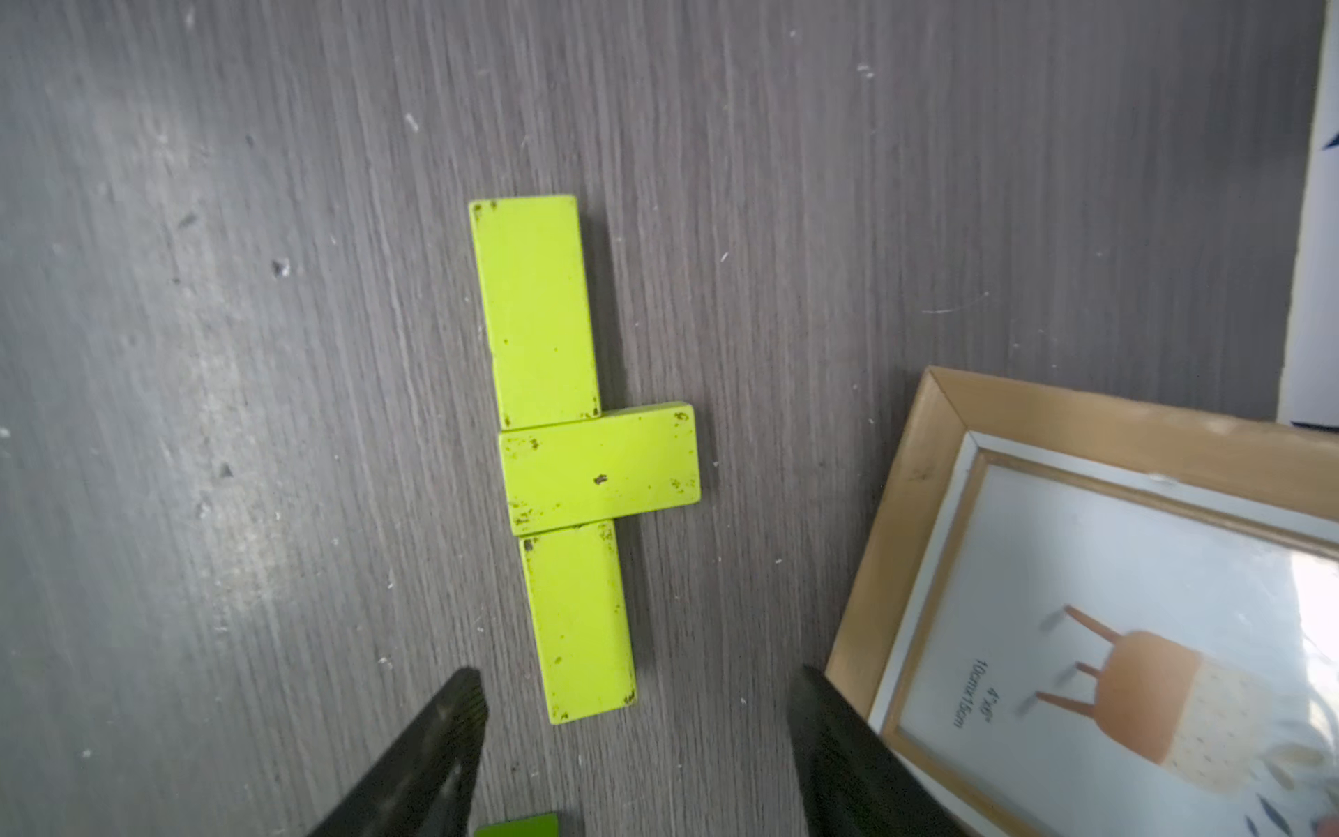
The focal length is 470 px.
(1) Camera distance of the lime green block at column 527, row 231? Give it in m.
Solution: The lime green block at column 527, row 231 sits about 0.130 m away.
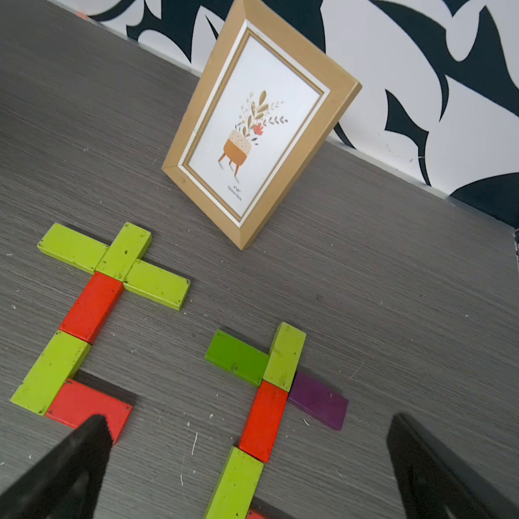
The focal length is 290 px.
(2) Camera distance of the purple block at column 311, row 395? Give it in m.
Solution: The purple block at column 311, row 395 sits about 0.285 m away.
